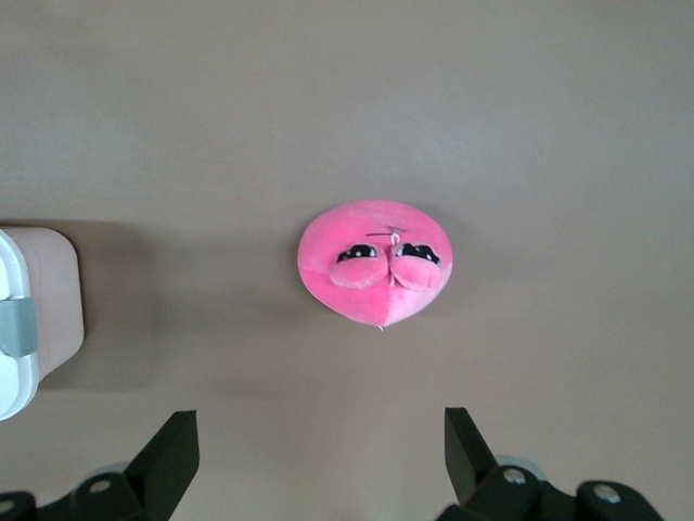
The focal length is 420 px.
How far into the scene is the toy at (374, 257), counting from the camera, in metres? Answer in a sentence.

In this image, the depth of the toy at (374, 257) is roughly 0.414m.

The toy at (374, 257) sideways from the fingers: how far, in metres? Answer in a sentence.

The lateral offset of the toy at (374, 257) from the gripper fingertips is 0.038m to the right.

For pointing straight at the toy at (374, 257), is the needed shift up or down in the camera frame? Answer in a sentence.

In the wrist camera image, pointing straight at the toy at (374, 257) requires the gripper to move up.

